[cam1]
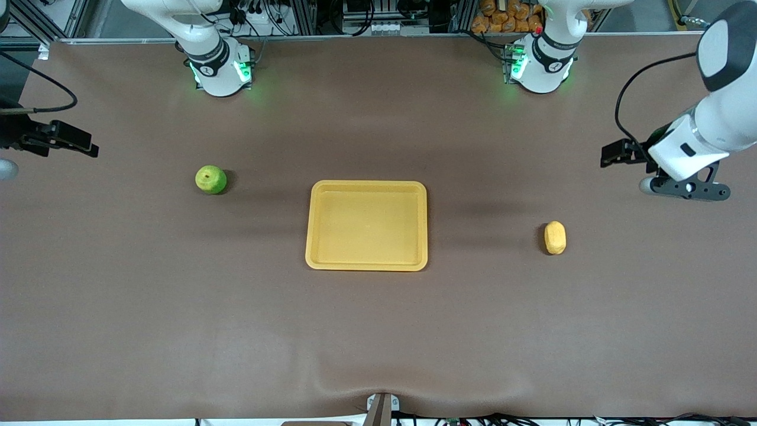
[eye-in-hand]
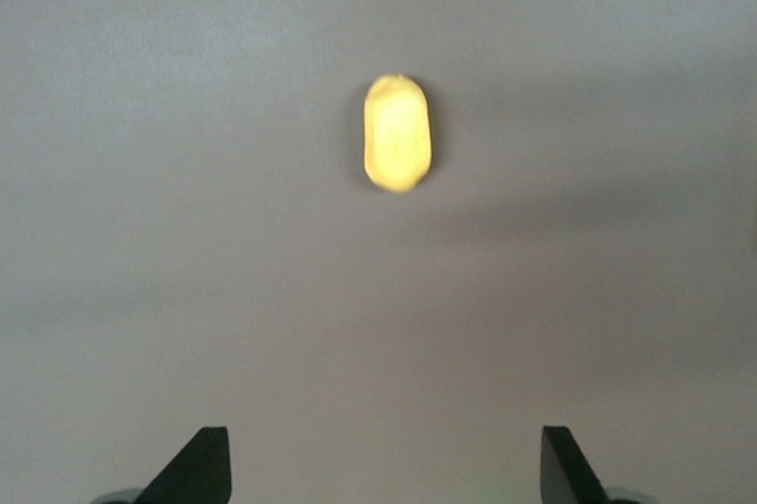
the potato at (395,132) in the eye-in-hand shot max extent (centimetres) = 9.2
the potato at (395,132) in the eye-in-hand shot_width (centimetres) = 5.2
